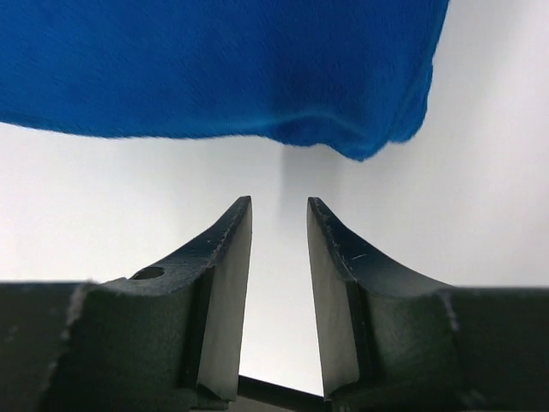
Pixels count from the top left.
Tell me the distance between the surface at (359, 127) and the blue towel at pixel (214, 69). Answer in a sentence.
The actual distance between the surface at (359, 127) and the blue towel at pixel (214, 69) is close to 62 mm.

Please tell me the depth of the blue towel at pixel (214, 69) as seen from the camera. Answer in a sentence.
The blue towel at pixel (214, 69) sits 125 mm from the camera.

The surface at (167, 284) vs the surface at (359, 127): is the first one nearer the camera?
Yes.

